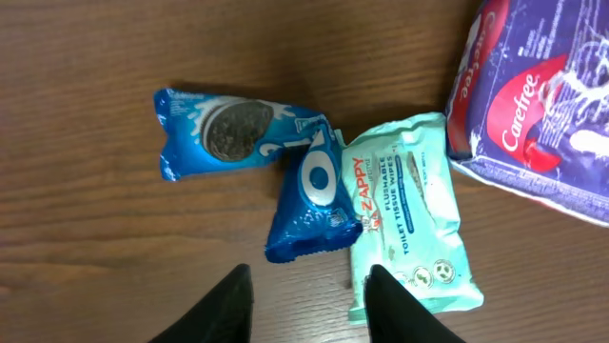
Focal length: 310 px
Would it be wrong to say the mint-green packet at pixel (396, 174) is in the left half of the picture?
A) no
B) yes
B

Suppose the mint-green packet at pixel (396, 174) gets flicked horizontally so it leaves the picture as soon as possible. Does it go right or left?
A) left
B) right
B

